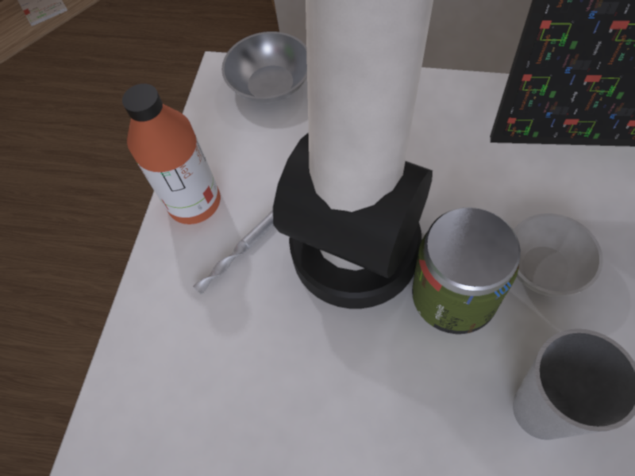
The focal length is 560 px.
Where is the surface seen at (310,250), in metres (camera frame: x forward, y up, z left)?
(0.525, -0.012, 0.006)

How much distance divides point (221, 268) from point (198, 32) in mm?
1684

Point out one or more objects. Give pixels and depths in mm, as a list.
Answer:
- cup (576, 387): 452 mm
- jar (464, 270): 429 mm
- bottle (170, 156): 490 mm

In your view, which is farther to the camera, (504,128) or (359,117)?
(504,128)

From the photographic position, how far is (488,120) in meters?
0.62

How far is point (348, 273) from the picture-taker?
0.51 meters

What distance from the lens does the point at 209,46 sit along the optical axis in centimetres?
197.3

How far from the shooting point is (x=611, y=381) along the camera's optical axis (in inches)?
15.95

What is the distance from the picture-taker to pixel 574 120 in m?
0.48

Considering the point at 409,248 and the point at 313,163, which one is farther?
the point at 409,248

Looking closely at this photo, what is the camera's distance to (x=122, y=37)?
6.656ft

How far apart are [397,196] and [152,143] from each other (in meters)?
0.22

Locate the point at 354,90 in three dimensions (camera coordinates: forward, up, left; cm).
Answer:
(33.7, 8.9, -2.2)

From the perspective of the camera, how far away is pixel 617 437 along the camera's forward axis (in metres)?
0.46

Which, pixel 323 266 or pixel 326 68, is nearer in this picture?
pixel 326 68

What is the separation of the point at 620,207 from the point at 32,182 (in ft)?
5.56

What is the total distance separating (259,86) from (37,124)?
4.889 feet

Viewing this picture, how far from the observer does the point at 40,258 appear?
1620 millimetres
